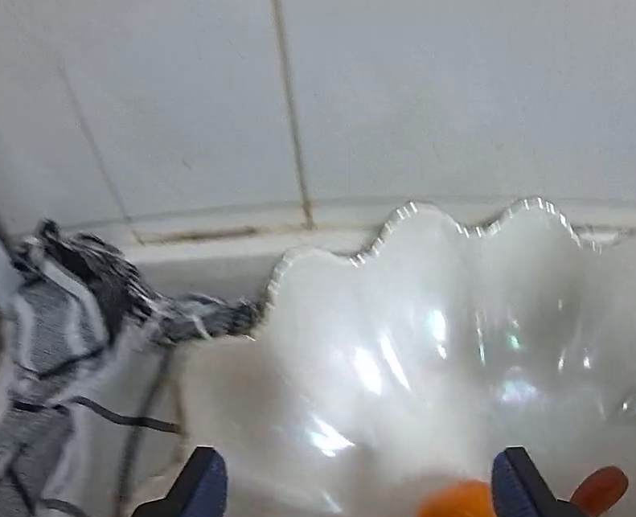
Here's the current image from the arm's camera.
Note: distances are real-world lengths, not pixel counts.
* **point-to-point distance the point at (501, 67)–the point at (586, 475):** 7.4in
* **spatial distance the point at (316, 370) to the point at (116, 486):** 4.8in
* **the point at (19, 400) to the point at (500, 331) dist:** 10.2in
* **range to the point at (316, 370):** 8.1in
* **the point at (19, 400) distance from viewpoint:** 9.0in
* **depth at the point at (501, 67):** 7.8in
